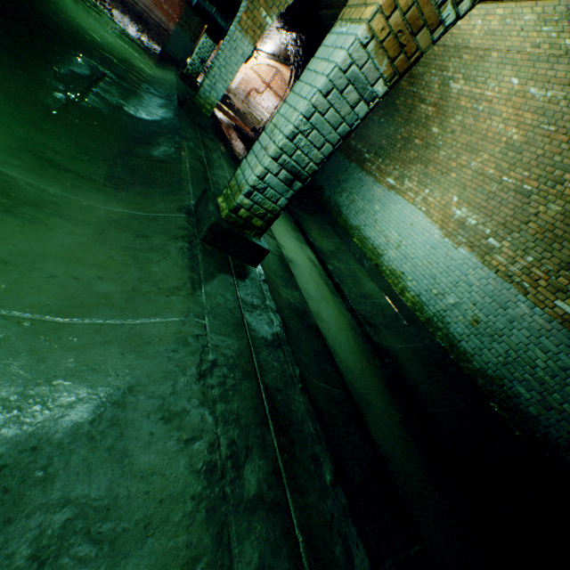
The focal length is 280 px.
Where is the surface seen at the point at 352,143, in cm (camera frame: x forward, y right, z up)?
(973, 230, 482)

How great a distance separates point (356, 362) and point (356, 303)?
1956mm

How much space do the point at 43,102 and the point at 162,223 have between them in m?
2.51

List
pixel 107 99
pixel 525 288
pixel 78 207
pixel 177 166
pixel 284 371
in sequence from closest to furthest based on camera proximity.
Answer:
1. pixel 284 371
2. pixel 78 207
3. pixel 177 166
4. pixel 107 99
5. pixel 525 288

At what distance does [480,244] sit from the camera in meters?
5.61

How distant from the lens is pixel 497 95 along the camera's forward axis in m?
5.31

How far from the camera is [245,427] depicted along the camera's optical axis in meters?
1.38

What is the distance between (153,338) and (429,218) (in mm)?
6784

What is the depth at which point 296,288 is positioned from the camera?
4145mm

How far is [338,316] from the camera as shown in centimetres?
494

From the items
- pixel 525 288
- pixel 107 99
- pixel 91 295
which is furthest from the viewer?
pixel 525 288

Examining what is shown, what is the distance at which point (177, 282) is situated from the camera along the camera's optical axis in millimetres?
1880

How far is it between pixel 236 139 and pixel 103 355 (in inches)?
497

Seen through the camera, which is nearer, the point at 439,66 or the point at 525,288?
the point at 525,288

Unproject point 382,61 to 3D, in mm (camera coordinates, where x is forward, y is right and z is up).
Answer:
(1987, 680, 1562)

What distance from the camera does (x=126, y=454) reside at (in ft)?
3.60

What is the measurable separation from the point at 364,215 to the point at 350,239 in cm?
80

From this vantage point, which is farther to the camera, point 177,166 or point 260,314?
point 177,166

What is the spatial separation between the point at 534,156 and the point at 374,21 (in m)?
4.97

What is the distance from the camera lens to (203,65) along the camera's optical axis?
31.2 feet

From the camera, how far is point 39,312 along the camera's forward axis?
1.41 m

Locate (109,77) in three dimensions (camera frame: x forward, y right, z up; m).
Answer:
(5.35, -3.30, 3.90)

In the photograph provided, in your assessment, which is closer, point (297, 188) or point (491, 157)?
point (297, 188)
